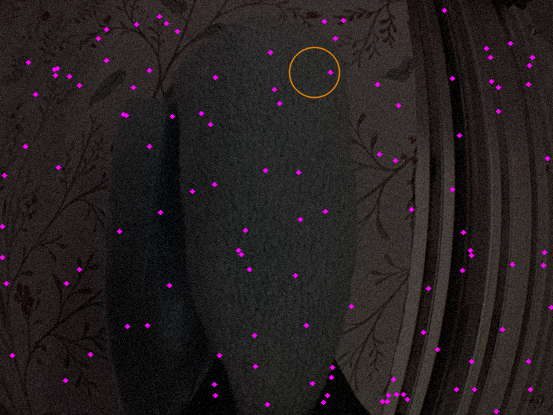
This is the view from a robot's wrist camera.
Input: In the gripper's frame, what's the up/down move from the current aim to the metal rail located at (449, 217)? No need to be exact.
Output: up 0.02 m
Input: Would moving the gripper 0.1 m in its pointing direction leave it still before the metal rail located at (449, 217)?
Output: no
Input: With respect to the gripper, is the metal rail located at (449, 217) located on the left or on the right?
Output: right
